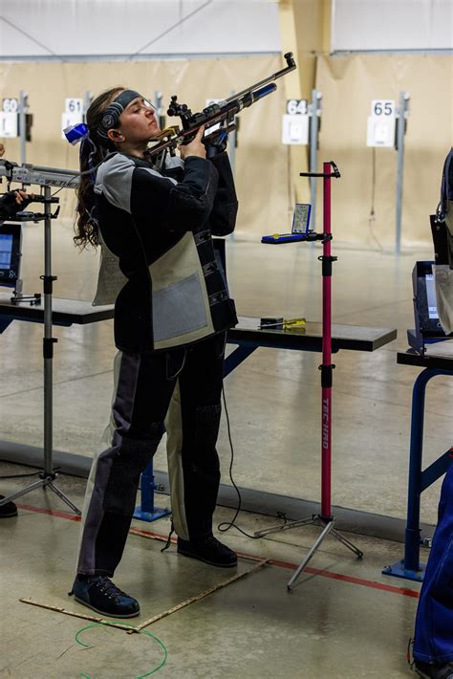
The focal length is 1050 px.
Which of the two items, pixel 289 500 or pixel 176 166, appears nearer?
pixel 176 166

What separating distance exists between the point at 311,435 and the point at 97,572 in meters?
2.21

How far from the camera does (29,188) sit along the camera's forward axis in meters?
16.7

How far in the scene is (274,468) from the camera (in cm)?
466

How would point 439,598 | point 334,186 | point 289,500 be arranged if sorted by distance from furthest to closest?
point 334,186, point 289,500, point 439,598

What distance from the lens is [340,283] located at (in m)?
10.8

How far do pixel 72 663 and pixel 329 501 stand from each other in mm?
1127

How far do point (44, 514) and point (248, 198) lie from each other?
37.7 ft

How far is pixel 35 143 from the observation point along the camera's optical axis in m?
17.1

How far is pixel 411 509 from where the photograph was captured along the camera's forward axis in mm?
3461

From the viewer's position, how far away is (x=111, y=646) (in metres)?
2.91

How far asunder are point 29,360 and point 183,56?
9318 mm

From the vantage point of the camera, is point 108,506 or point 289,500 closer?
point 108,506

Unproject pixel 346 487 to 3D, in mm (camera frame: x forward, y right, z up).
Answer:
(4414, 507, -624)

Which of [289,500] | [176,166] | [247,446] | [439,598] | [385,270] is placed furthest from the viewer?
[385,270]

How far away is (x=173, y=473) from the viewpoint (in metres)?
3.54

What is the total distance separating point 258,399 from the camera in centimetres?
600

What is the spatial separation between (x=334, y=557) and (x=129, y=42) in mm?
13187

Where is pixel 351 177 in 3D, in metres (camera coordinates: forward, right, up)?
(14.38, 1.72, 2.23)

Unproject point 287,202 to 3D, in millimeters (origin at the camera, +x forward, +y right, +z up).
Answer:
(14734, 856, 1934)

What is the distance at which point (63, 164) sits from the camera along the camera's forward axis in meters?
17.0

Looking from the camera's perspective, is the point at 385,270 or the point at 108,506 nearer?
the point at 108,506

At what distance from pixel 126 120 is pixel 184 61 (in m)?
12.4
